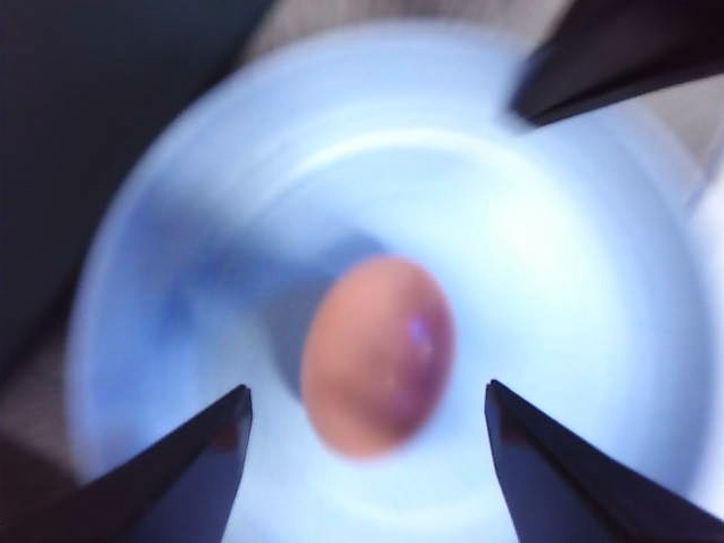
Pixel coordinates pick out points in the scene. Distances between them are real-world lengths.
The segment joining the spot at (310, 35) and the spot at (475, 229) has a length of 11.4 centimeters.
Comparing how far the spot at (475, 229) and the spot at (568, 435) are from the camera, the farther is the spot at (475, 229).
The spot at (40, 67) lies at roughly 21.6 centimeters from the camera.
